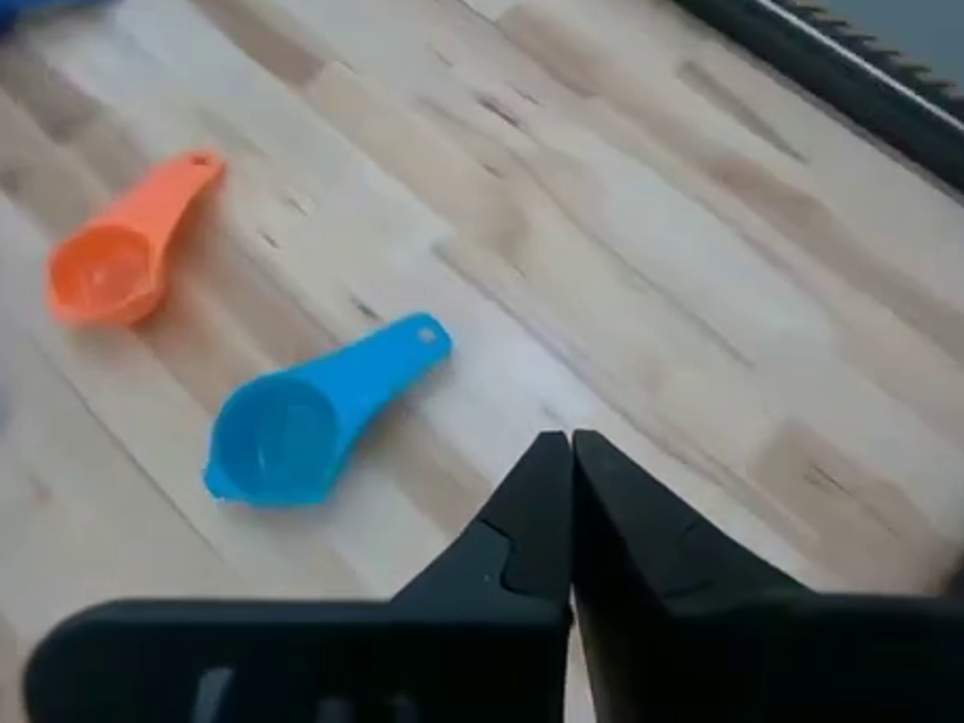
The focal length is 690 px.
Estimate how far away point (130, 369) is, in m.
0.389
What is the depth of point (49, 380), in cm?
38.8
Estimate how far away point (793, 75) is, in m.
0.444
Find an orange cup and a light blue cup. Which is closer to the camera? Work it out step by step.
Orange cup: pixel (128, 251), depth ≈ 39.3 cm
Light blue cup: pixel (312, 416), depth ≈ 33.9 cm
Compare the depths: 33.9 < 39.3
Closer to the camera: light blue cup
